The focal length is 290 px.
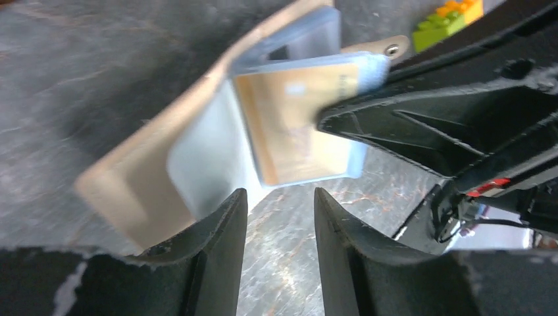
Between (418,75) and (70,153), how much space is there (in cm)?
15.6

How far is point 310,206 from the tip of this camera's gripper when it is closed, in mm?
80

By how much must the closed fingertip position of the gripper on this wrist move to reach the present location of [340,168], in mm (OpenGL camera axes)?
(37, 13, -27)

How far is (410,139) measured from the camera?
14.6 cm

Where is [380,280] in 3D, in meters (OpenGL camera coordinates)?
(0.016, -0.020, -0.047)

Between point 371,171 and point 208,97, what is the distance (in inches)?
7.49

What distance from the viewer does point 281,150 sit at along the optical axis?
6.16 inches

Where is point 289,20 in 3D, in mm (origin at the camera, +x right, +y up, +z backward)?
(3, 70, -144)

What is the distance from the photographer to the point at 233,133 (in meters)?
0.14

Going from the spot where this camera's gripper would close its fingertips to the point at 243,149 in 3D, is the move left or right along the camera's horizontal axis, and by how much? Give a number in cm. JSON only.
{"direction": "left", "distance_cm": 1.9}

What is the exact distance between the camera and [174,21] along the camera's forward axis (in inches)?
5.44

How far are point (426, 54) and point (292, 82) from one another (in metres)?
0.06

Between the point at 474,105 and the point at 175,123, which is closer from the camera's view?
the point at 175,123

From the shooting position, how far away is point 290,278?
8.91 inches

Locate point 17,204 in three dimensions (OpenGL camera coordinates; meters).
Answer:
(-0.111, -0.019, -0.117)

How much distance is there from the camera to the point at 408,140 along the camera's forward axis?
0.15 metres

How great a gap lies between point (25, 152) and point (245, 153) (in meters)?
0.09

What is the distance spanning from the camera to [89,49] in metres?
0.12

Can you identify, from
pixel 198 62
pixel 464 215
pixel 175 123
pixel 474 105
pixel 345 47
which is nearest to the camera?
pixel 175 123

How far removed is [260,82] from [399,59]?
0.591ft

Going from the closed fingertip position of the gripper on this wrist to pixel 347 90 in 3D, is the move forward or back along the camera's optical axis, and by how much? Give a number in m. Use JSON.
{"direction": "back", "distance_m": 0.022}

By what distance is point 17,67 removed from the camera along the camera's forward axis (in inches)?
4.29

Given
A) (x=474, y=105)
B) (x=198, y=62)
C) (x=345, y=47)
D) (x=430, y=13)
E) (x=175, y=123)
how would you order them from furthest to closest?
(x=430, y=13) > (x=345, y=47) > (x=198, y=62) > (x=474, y=105) > (x=175, y=123)

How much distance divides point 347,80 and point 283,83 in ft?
0.09

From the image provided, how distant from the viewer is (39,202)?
12.2 cm

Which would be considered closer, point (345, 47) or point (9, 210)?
point (9, 210)

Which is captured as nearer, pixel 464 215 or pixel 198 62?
pixel 198 62
